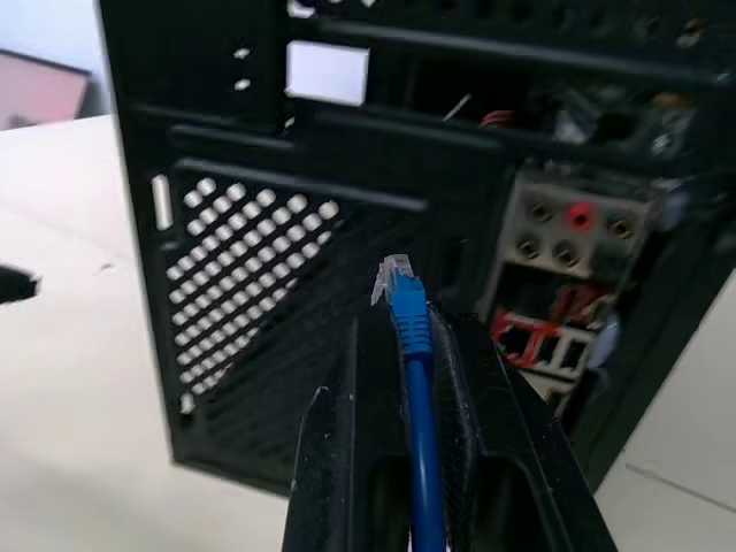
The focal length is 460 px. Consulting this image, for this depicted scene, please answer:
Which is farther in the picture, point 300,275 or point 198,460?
point 198,460

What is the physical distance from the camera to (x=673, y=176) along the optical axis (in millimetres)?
123

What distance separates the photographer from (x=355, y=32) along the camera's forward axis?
0.400ft

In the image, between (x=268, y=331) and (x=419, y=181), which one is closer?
(x=419, y=181)

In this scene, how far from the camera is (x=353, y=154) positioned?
5.37 inches

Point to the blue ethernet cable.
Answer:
[421,461]

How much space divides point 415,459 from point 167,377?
0.531 ft

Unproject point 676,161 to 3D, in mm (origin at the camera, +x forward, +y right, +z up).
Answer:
(121, 85, 31)

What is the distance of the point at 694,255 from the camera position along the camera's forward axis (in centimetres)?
13.0

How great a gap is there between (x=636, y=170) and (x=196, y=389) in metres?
0.184

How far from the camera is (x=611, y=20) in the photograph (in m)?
0.110

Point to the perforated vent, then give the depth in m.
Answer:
(246, 276), 0.165 m

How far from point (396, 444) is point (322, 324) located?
113 mm

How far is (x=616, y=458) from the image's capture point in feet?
0.560

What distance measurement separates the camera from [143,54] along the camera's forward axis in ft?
0.445

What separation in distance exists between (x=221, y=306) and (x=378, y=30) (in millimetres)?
111

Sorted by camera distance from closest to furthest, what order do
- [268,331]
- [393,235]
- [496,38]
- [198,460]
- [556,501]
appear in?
[556,501] → [496,38] → [393,235] → [268,331] → [198,460]

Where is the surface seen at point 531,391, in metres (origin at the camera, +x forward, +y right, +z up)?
(0.066, 0.025, -0.017)

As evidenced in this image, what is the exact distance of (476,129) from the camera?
125 mm
